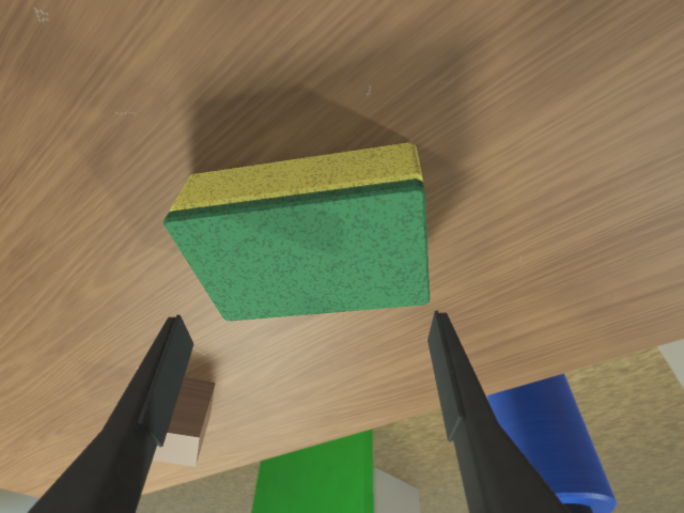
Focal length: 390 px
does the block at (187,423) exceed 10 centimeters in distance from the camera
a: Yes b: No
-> a: Yes
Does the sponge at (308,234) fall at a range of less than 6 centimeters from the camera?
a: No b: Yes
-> a: No
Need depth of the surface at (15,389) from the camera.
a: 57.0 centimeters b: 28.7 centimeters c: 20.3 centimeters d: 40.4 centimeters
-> b: 28.7 centimeters
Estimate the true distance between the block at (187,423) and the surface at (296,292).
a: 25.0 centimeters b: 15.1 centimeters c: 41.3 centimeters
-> b: 15.1 centimeters
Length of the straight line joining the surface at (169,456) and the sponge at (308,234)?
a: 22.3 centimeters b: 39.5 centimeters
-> a: 22.3 centimeters
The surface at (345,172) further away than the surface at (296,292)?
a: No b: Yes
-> a: No
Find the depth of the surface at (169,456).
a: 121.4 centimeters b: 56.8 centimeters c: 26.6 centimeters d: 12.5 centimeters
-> c: 26.6 centimeters
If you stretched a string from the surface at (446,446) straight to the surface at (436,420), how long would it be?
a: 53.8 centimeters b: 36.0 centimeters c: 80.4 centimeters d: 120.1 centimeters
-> b: 36.0 centimeters
